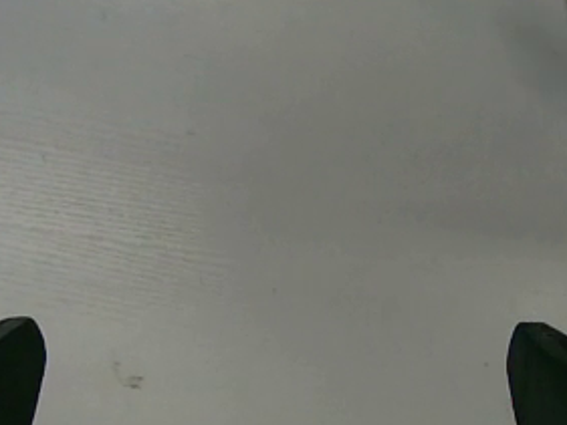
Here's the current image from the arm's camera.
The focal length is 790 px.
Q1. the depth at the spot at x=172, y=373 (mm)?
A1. 389 mm

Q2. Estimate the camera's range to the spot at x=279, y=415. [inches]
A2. 15.7 in

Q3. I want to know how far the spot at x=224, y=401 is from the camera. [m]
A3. 0.394 m

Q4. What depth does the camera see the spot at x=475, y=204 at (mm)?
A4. 445 mm

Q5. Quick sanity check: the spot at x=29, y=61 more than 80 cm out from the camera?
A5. No

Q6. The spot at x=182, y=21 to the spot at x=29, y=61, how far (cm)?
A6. 8.0 cm

